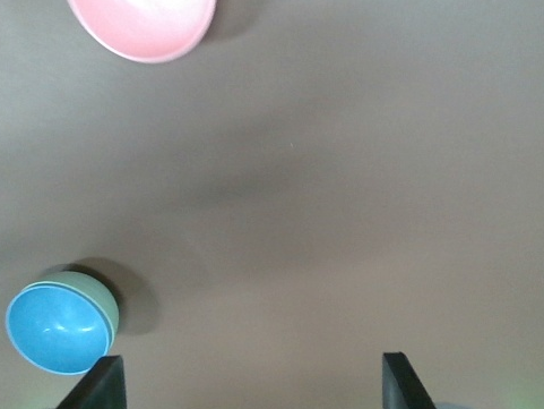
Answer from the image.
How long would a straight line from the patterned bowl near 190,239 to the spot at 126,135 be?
patterned bowl not found
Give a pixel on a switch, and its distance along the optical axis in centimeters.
not in this picture
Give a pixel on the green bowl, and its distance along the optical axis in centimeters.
106,305, 56.7 cm
